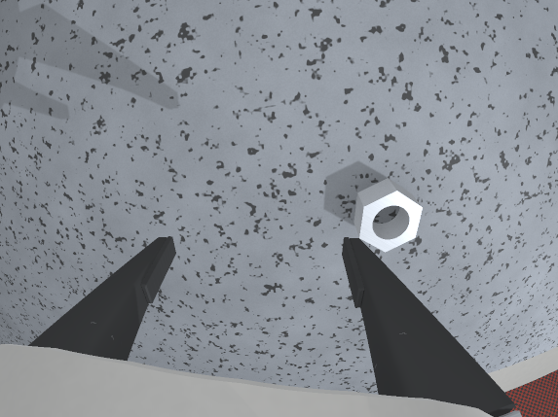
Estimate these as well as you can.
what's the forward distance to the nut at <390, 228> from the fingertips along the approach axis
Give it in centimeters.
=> 5.8 centimeters
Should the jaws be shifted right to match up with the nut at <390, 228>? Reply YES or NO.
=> YES
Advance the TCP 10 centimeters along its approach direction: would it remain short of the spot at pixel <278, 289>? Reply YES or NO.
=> NO
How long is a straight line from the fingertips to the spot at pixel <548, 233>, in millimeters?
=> 224 millimeters
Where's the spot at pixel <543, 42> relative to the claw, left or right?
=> right
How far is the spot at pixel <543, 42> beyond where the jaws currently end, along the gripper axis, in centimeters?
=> 6.4 centimeters
